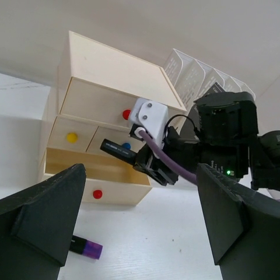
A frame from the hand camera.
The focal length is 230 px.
The 3D distance between the black highlighter at (118, 149) and the bottom drawer at (94, 171) comes to 7.4 inches.
The spot at pixel (162, 26) is at a depth of 26.6 inches.
Along the camera's viewing axis, the black highlighter at (118, 149) is 14.8 inches out.
Looking at the bottom drawer at (94, 171) and the spot at pixel (192, 160), the one further back is the bottom drawer at (94, 171).
The direct distance between the spot at pixel (129, 222) and the spot at pixel (204, 76) works out to 17.7 inches.
